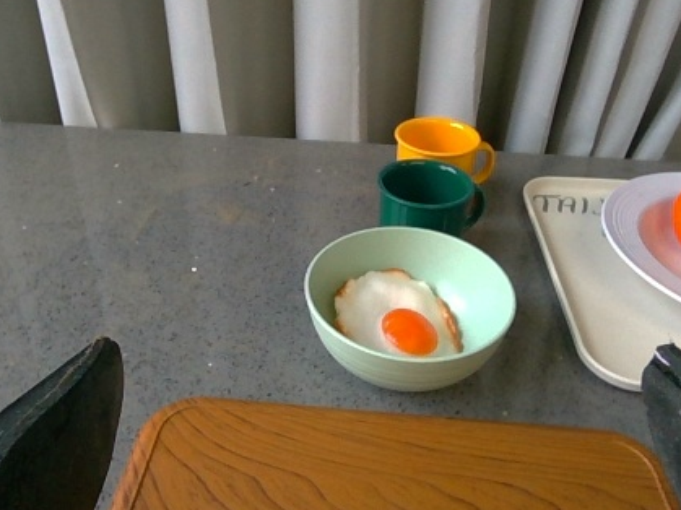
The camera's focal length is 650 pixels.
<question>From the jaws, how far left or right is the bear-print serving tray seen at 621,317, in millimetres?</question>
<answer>Right: 213 mm</answer>
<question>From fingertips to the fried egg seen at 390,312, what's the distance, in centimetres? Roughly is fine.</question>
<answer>34 cm</answer>
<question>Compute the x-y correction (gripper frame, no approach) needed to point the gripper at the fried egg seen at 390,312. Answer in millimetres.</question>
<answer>Right: 40 mm, down: 198 mm</answer>
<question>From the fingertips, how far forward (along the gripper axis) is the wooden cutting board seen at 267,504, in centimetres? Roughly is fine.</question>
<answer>14 cm</answer>
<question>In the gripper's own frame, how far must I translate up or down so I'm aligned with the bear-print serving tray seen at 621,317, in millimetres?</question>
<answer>Down: 226 mm</answer>
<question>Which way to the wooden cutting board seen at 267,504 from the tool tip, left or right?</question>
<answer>Left</answer>
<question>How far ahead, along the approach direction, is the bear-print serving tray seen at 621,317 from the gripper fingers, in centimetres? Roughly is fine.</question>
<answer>30 cm</answer>
